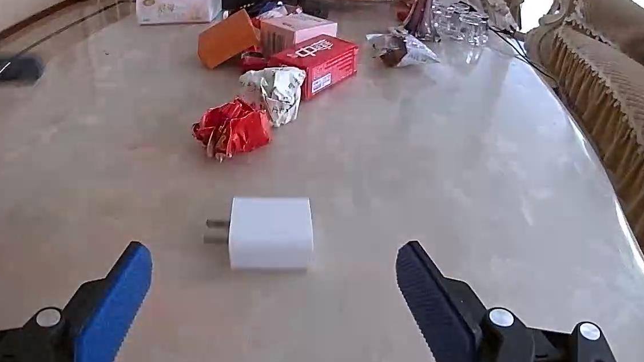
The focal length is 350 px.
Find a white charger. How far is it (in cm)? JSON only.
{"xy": [265, 232], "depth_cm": 17.7}
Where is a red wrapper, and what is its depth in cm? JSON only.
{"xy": [230, 129], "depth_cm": 25.2}
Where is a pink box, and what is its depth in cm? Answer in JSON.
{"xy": [281, 34], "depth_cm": 38.8}
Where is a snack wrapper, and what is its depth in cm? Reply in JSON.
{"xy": [277, 87], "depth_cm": 28.1}
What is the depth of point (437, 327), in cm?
7.4
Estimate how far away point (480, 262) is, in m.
0.186
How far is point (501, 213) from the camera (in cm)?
21.8
